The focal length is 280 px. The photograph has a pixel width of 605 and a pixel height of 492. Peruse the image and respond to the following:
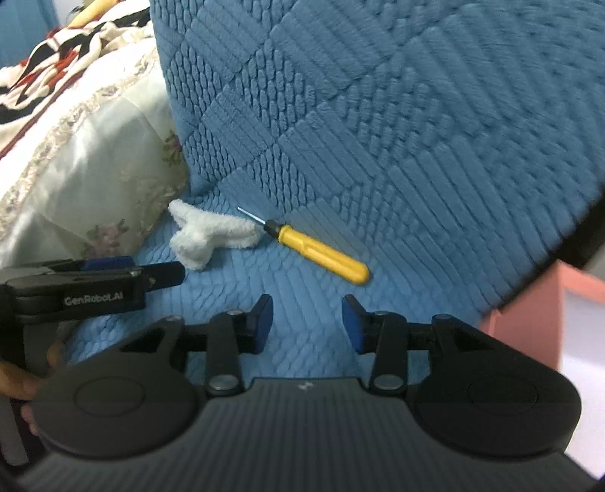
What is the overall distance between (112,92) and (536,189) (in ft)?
1.340

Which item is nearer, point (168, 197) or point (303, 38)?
point (303, 38)

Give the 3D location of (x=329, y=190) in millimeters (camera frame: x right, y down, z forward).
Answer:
(19, -40, 242)

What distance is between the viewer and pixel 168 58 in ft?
0.692

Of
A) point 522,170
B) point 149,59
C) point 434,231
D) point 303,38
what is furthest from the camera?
point 149,59

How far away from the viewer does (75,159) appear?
0.201 meters

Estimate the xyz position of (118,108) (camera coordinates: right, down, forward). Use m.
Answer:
(-0.207, -0.141, 0.233)

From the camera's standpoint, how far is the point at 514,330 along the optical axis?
0.460 feet

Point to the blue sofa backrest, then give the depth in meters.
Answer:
[378, 113], 0.167 meters

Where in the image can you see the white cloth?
(204, 236)

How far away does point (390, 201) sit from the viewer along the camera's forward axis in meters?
0.214

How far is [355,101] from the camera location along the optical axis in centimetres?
17.0

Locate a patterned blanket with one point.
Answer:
(56, 68)

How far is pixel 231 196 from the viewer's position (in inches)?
12.48

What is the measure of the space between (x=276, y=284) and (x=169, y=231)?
0.493ft

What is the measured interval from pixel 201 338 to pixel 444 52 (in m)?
0.175

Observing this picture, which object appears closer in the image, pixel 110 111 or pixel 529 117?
pixel 529 117

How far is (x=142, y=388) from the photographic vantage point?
0.048 m

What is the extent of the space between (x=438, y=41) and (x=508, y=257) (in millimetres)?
156

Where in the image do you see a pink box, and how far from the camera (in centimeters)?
(529, 322), 12.7 centimeters

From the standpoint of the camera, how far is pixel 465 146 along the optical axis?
14.6cm
